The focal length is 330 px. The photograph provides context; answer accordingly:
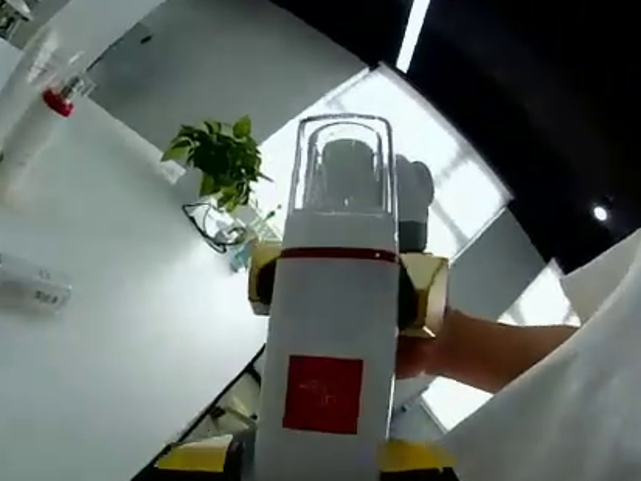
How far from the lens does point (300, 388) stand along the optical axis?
0.074 meters

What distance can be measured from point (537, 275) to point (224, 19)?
399.2 centimetres

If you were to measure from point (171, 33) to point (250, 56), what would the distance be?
0.954 metres

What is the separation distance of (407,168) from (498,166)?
3.169 m

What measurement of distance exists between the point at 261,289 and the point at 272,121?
109.84 inches

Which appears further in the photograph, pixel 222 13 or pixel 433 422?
pixel 222 13

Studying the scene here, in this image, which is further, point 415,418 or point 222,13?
point 222,13

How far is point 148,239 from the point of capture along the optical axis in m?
0.553

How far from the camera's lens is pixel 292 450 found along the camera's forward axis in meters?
0.068

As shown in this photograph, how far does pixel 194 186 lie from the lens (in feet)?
3.532

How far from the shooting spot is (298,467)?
66 mm

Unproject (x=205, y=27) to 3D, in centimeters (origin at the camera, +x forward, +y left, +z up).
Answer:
(267.7, 109.0, 222.0)

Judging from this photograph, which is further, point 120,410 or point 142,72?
point 142,72

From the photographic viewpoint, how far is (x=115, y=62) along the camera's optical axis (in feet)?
8.380

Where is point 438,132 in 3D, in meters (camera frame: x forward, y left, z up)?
(2.771, -1.078, 1.010)

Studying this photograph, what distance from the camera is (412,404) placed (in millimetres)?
2336

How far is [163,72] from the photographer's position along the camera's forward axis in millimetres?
2601

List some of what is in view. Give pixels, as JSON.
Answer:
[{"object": "upright tubes", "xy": [19, 129]}]
